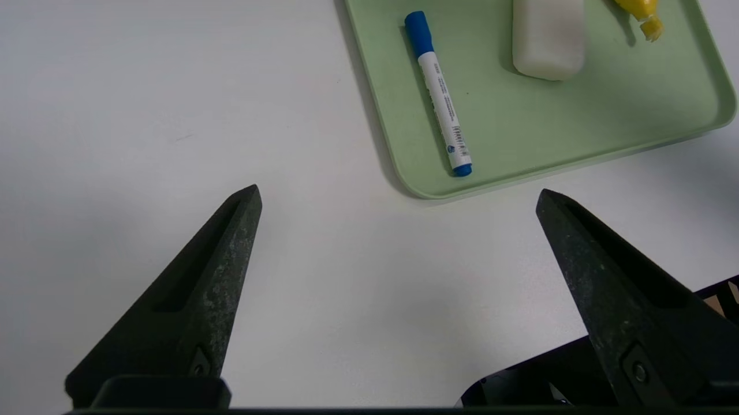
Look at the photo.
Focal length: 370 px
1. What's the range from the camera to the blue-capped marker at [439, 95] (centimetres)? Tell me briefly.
In this image, the depth of the blue-capped marker at [439, 95] is roughly 30.4 centimeters.
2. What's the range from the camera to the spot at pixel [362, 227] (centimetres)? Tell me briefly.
In this image, the depth of the spot at pixel [362, 227] is roughly 28.8 centimeters.
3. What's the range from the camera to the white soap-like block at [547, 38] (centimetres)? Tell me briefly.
In this image, the depth of the white soap-like block at [547, 38] is roughly 32.1 centimeters.
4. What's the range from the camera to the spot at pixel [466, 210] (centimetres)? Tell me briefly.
In this image, the depth of the spot at pixel [466, 210] is roughly 30.9 centimeters.
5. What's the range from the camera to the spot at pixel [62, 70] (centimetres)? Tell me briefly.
In this image, the depth of the spot at pixel [62, 70] is roughly 26.3 centimeters.
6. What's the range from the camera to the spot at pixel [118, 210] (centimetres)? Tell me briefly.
In this image, the depth of the spot at pixel [118, 210] is roughly 25.5 centimeters.
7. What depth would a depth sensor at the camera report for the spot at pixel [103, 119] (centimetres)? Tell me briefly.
The spot at pixel [103, 119] appears at a camera distance of 26.3 centimeters.
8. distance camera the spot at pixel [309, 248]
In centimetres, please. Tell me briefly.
In this image, the depth of the spot at pixel [309, 248] is roughly 27.7 centimeters.
